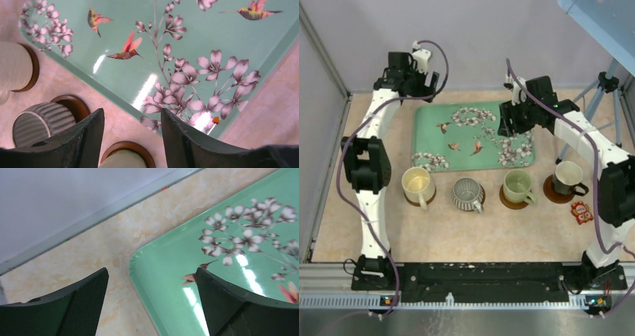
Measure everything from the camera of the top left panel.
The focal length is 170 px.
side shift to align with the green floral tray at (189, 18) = 3.6 in right
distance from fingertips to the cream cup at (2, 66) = 11.0 in
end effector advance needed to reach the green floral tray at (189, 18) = 7.3 in
